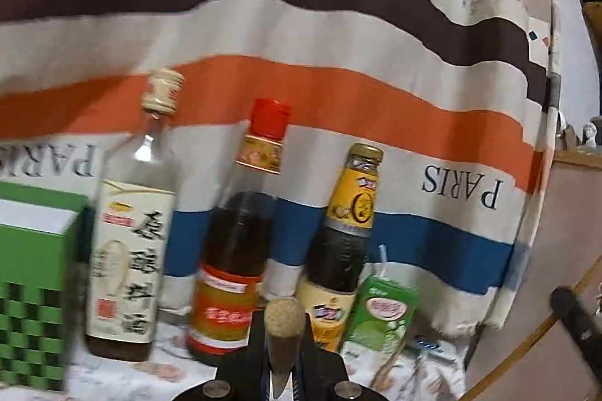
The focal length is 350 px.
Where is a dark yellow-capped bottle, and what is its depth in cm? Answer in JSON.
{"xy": [346, 239], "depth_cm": 32.9}
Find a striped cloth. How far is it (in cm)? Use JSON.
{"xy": [222, 25], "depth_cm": 26.7}
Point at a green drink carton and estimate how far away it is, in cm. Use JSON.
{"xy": [382, 319], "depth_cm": 37.9}
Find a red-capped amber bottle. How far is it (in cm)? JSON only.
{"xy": [239, 250], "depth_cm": 30.2}
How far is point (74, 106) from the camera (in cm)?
27.8
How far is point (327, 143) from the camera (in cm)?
32.5
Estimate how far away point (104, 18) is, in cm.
23.1
